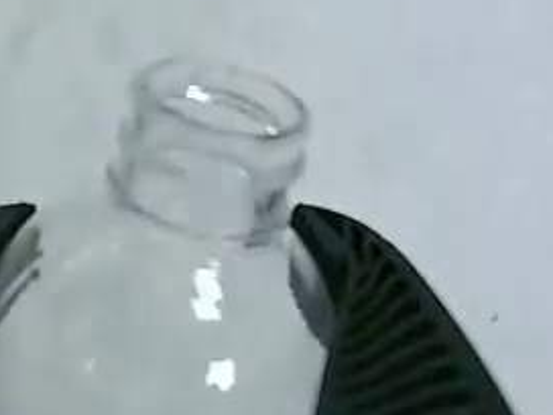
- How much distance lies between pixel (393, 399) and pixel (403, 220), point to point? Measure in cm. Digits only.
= 17.6
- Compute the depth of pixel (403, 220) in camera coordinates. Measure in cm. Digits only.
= 27.2
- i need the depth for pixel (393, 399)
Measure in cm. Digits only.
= 9.9
